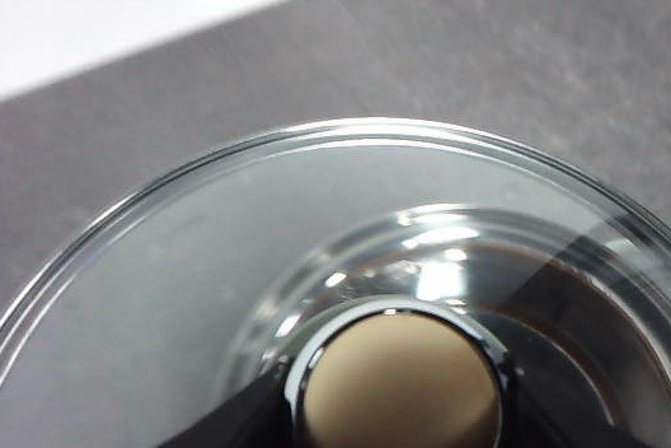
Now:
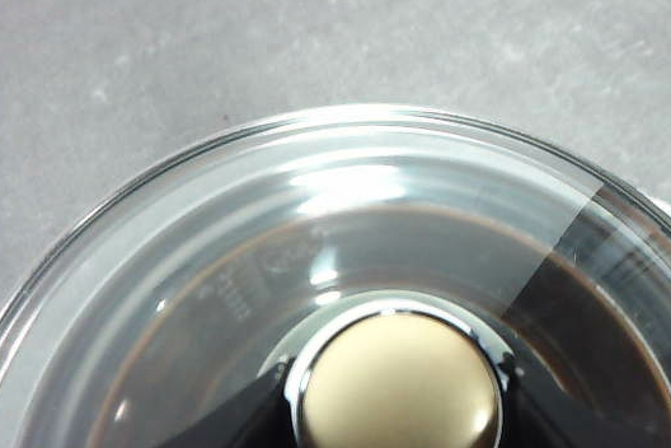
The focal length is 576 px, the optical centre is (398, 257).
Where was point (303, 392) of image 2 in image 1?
moved
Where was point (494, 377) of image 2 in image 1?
moved
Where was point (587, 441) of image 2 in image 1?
on the gripper
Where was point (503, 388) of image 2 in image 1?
on the gripper
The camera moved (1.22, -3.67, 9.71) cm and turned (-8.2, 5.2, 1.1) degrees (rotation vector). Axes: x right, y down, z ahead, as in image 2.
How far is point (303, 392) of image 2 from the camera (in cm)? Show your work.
Match in image 1: it moved, so can't triangulate
Estimated depth ≈ 11.3 cm
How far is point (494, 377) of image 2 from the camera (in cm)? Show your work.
Match in image 1: it moved, so can't triangulate
Estimated depth ≈ 11.5 cm
